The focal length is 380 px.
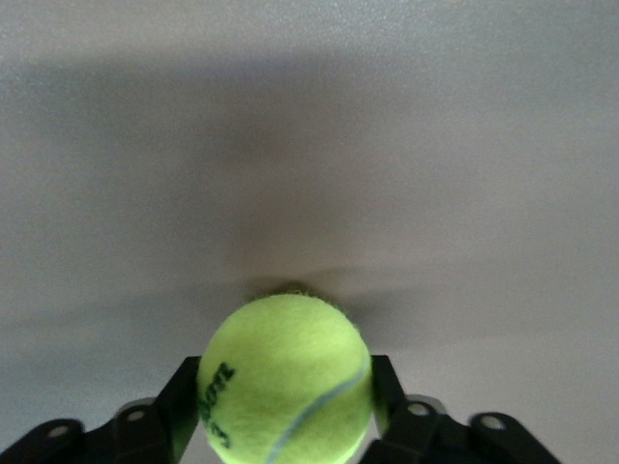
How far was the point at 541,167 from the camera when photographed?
144mm

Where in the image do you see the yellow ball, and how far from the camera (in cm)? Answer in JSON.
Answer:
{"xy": [286, 380], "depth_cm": 11.7}

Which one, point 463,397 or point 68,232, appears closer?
point 68,232

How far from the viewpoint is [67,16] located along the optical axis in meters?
0.116

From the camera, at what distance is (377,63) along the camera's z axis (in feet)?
0.412

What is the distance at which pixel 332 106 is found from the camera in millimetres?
131

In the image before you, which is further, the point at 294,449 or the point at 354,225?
the point at 354,225

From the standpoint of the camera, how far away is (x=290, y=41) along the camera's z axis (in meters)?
0.121

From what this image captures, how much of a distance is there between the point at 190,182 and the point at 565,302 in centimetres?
17.5

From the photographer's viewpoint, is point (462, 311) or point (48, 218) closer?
point (48, 218)

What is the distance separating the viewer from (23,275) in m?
0.155

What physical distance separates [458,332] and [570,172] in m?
0.084

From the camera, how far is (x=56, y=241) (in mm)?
149

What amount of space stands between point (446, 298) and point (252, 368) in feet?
0.311

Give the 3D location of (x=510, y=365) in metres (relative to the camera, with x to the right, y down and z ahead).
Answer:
(0.101, 0.068, 0.190)

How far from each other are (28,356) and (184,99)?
0.474ft

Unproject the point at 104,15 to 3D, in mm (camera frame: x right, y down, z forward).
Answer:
(-65, -68, 116)

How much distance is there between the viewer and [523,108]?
13.4 centimetres
